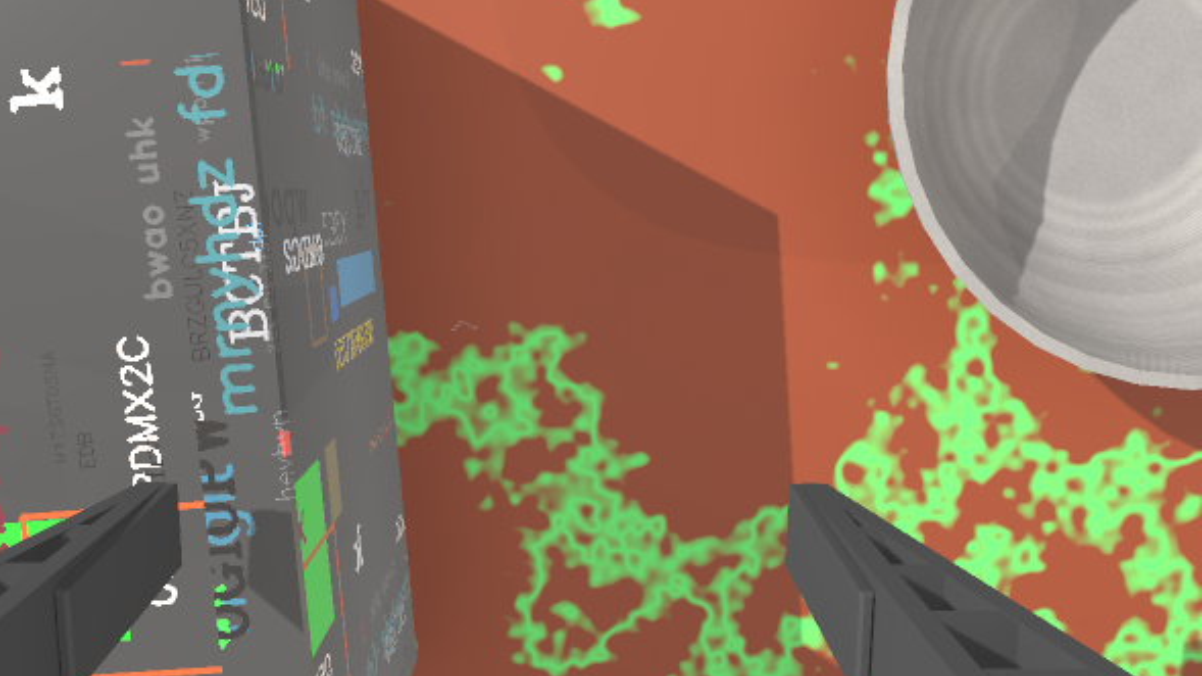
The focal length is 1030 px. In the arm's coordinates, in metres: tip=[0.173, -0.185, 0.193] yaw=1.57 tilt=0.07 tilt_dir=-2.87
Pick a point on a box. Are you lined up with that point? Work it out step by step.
Box: pixel (149, 293)
Going straight down, the gripper lands at: (517, 392)
Error right in the picture ≈ -0.056 m
Error up in the picture ≈ 0.036 m
Picture right, in the arm's axes = (cos(yaw), sin(yaw)) = (cos(1.57), sin(1.57)) = (0.001, 1.000)
Picture up, in the arm's axes = (-sin(yaw), cos(yaw)) = (-1.000, 0.001)
Move = error right × picture right + error up × picture up = -0.056 × (0.001, 1.000) + 0.036 × (-1.000, 0.001) = (-0.036, -0.056) m
Target = tip + move = (0.173, -0.185) + (-0.036, -0.056) = (0.137, -0.241) m
Distance to move = √((-0.036)² + (-0.056)²) = 0.067 m
Lined up (within 0.02 m)? 0.067 ≥ 0.02, so no
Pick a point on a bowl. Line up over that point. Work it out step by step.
Bowl: pixel (1066, 82)
Going straight down, the gripper lands at: (517, 392)
Error right in the picture ≈ 0.137 m
Error up in the picture ≈ 0.079 m
Picture right, in the arm's axes = (cos(yaw), sin(yaw)) = (cos(1.57), sin(1.57)) = (0.001, 1.000)
Picture up, in the arm's axes = (-sin(yaw), cos(yaw)) = (-1.000, 0.001)
Move = error right × picture right + error up × picture up = 0.137 × (0.001, 1.000) + 0.079 × (-1.000, 0.001) = (-0.079, 0.137) m
Target = tip + move = (0.173, -0.185) + (-0.079, 0.137) = (0.094, -0.048) m
Distance to move = √((-0.079)² + 0.137²) = 0.158 m
Lined up before the move (within 0.02 m)? 0.158 ≥ 0.02, so no
